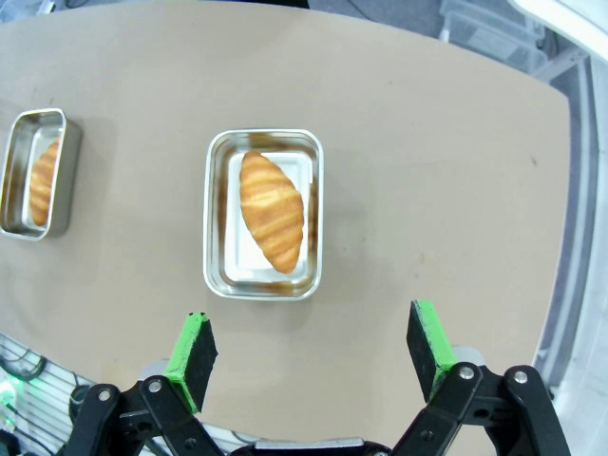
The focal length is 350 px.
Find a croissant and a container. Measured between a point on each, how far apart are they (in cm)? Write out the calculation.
Croissant: pixel (271, 201), depth ≈ 36.6 cm
Container: pixel (237, 271), depth ≈ 41.6 cm
Offset across the image ≈ 9.2 cm
Depth offset = 41.6 − 36.6 = 5.0 cm
Distance = √(offset across the image² + depth offset²) = √(9.2² + 5.0²) = 10.5 cm
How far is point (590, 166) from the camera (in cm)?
131.0
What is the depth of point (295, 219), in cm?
38.1
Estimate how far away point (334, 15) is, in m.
0.418
